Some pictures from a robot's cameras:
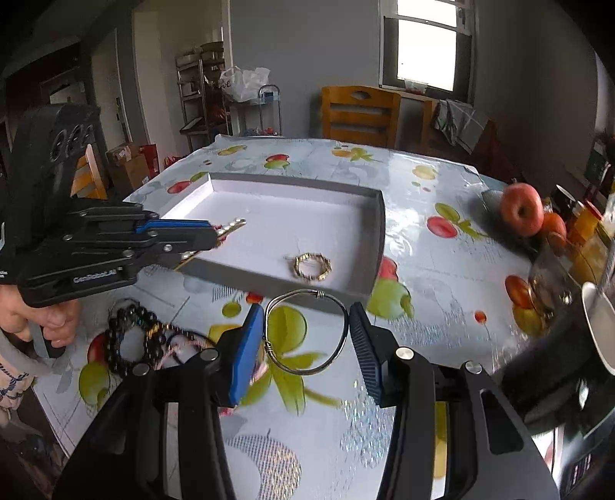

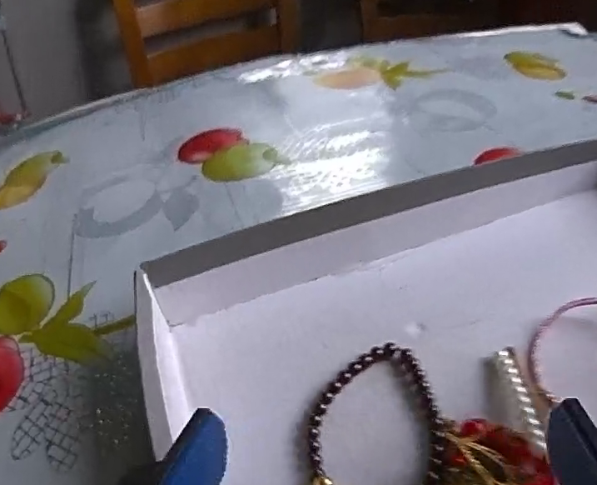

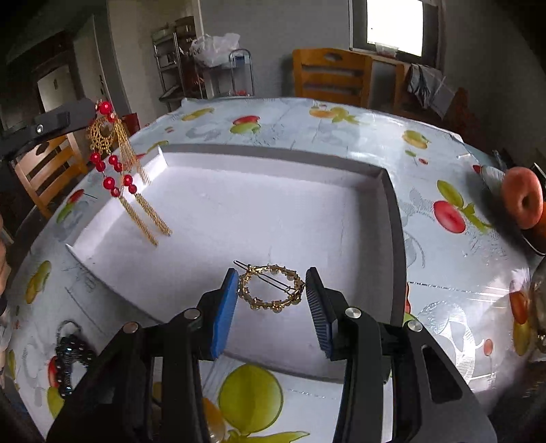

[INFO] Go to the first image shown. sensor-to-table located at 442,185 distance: 421 mm
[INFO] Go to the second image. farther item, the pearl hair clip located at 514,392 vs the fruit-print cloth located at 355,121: the fruit-print cloth
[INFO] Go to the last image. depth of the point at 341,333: 70 mm
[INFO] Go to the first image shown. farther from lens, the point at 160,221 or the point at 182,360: the point at 182,360
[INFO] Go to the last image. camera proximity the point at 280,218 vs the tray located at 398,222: the tray located at 398,222
